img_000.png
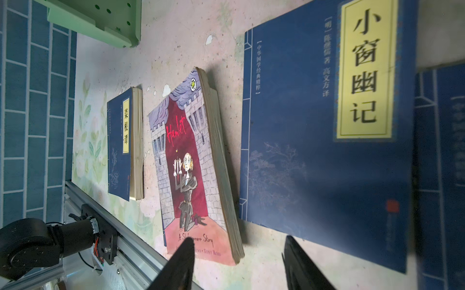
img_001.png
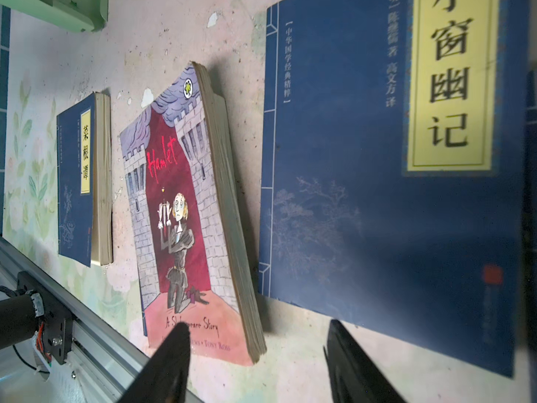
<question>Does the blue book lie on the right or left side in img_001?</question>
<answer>left</answer>
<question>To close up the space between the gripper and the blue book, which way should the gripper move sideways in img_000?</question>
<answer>left</answer>
